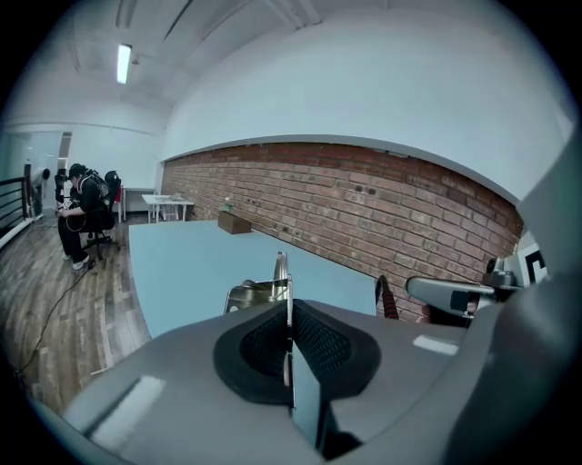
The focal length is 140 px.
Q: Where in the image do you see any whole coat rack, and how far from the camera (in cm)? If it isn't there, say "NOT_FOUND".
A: NOT_FOUND
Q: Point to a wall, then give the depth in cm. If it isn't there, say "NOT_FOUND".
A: 364,200, 66 cm
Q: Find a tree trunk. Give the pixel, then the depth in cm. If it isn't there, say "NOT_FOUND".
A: NOT_FOUND
